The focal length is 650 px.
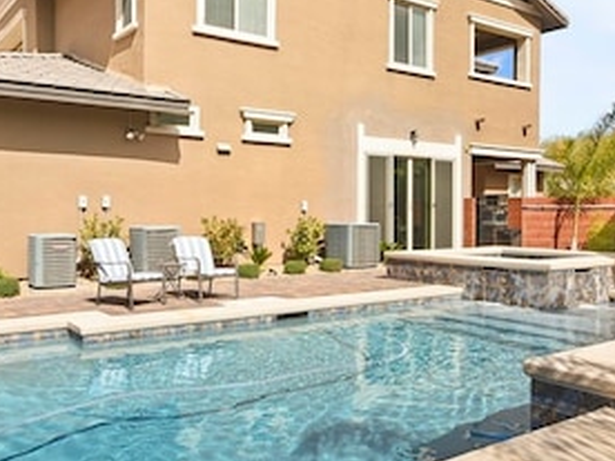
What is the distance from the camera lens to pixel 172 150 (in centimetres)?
1253

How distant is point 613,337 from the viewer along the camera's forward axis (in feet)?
28.3

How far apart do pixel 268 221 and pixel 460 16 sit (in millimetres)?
8450

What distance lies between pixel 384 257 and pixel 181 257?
5667mm

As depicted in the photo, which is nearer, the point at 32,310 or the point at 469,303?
the point at 32,310

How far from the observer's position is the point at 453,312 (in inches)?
407

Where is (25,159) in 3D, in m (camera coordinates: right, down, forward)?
(-4.89, -1.25, 10.90)

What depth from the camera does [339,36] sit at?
15175 millimetres

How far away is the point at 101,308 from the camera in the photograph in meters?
8.78

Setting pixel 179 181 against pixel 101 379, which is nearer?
pixel 101 379

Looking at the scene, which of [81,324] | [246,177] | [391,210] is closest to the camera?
[81,324]

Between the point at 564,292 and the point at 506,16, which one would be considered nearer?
the point at 564,292

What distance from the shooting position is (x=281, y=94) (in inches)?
558

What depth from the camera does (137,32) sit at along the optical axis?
40.6ft

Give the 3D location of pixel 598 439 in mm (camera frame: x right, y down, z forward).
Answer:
(1584, 1141, 3695)

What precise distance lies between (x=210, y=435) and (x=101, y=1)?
1167 centimetres

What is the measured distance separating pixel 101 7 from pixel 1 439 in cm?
1140

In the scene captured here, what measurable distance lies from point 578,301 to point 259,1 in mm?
8710

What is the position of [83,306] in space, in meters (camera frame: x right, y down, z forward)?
(-3.15, 1.04, 8.94)

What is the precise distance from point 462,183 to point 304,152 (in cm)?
537

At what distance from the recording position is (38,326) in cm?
740

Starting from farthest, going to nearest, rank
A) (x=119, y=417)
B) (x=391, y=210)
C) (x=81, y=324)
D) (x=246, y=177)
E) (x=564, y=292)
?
(x=391, y=210), (x=246, y=177), (x=564, y=292), (x=81, y=324), (x=119, y=417)

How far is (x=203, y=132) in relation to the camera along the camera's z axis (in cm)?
1294
